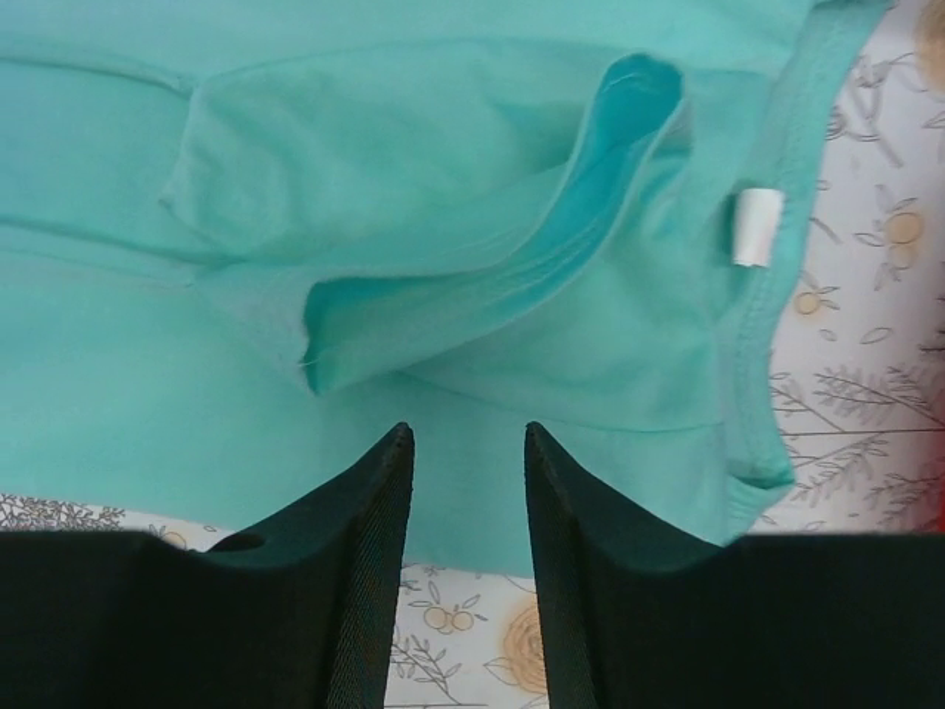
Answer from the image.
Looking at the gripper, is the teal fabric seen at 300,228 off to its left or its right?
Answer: Left
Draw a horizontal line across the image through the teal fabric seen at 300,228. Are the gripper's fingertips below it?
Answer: Yes
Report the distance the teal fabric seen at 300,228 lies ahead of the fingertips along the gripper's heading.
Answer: Roughly 8.4 centimeters
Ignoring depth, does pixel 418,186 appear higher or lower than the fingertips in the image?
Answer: Higher
